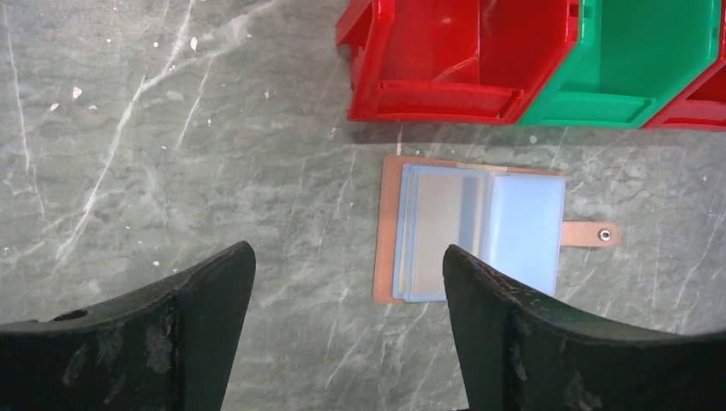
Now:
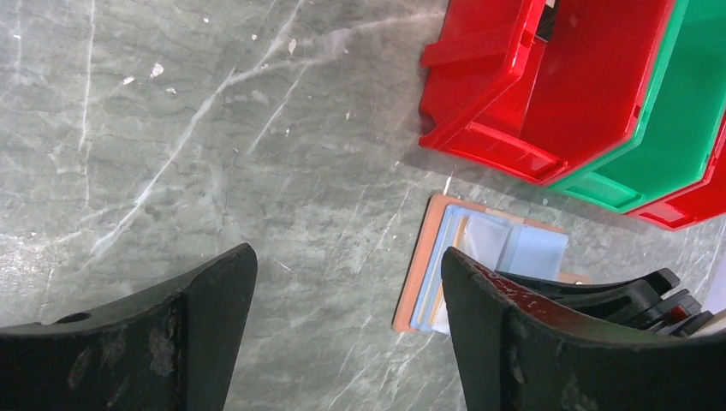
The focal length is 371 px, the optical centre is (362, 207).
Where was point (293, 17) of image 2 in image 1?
[188, 18]
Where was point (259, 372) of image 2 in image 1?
[241, 355]
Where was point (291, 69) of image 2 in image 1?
[198, 64]
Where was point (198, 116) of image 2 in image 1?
[122, 125]
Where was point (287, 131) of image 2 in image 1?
[208, 121]
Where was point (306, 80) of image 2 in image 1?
[215, 71]
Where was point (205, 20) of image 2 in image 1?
[108, 40]
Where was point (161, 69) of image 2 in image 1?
[79, 91]
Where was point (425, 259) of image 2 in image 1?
[393, 224]
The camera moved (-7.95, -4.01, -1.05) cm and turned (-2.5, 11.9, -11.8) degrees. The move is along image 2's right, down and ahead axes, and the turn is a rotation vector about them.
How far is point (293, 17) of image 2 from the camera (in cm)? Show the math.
Same point in image 1: (188, 18)
Lens distortion: small
With the camera's turn undone = (188, 18) rotated by (2.5, -11.9, 11.8) degrees = (130, -73)
Parallax in x = 130 - 293 = -163 px
Pixels from centre = 130 - 362 = -232 px
Depth = (focal length · move right - pixels from centre · move ahead) / parallax = (371 · (-7.95) - (-232) · (-1.05)) / (-163) = (-2949.45 - 243.6) / (-163) = -3193.05 / (-163) = 19.6 cm
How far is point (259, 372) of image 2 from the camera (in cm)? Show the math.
Same point in image 1: (241, 355)
Lens distortion: small
With the camera's turn undone = (241, 355) rotated by (2.5, -11.9, 11.8) degrees = (121, 313)
Parallax in x = 121 - 259 = -138 px
Pixels from centre = 121 - 362 = -241 px
Depth = (focal length · move right - pixels from centre · move ahead) / parallax = (371 · (-7.95) - (-241) · (-1.05)) / (-138) = (-2949.45 - 253.05) / (-138) = -3202.5 / (-138) = 23.2 cm
